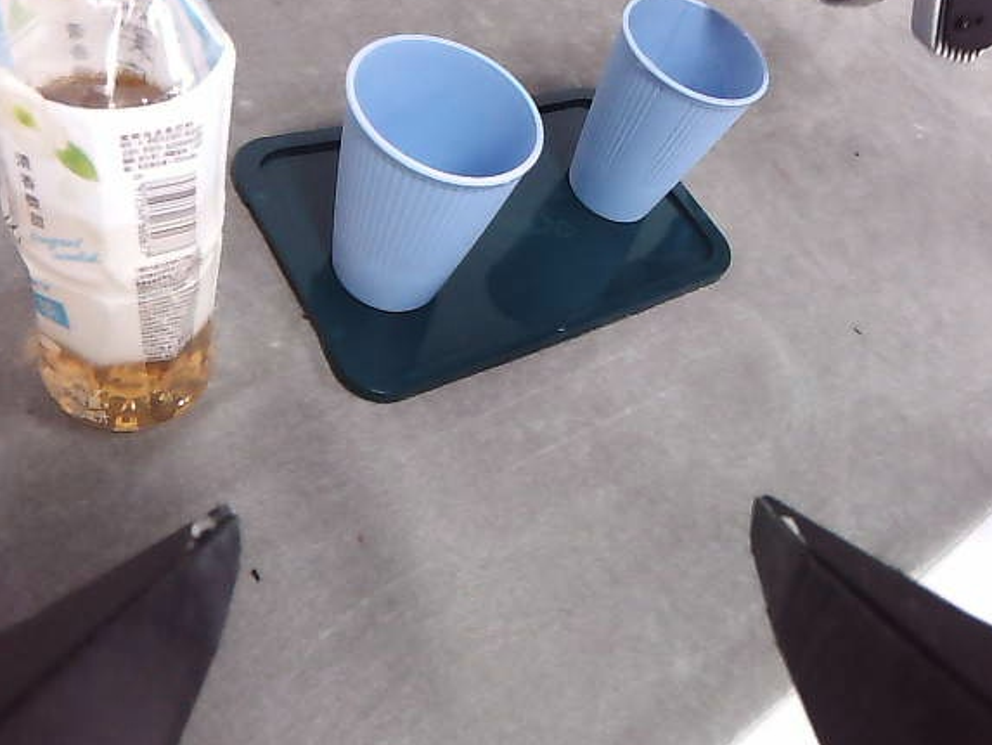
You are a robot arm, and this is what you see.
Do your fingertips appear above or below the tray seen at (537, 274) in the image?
In the image, the fingertips are below the tray seen at (537, 274).

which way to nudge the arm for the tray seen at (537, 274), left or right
Right, no doubt.

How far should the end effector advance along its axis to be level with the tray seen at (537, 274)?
Roughly 12.3 in.

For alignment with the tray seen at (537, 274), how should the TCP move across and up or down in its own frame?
It's 0.8 in right and 1.9 in down in the gripper's frame.

